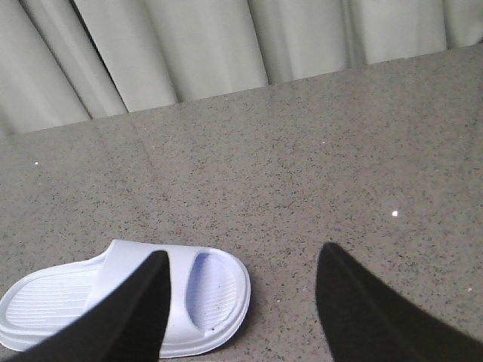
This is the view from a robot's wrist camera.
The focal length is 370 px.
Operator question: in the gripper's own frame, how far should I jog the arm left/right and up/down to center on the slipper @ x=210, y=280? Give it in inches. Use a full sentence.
To center the slipper @ x=210, y=280 on the tool axis, the gripper moves 1.1 in left and 5.3 in down.

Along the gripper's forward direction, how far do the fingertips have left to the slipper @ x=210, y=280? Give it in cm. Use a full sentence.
The along-axis distance from the fingertips to the slipper @ x=210, y=280 works out to 17.7 cm.

